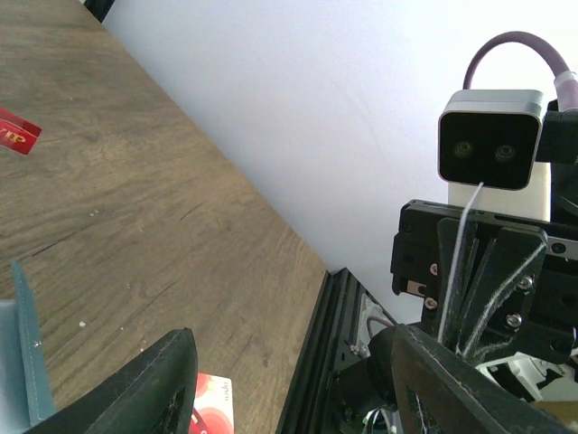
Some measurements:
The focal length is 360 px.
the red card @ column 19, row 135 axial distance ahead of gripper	30.8 centimetres
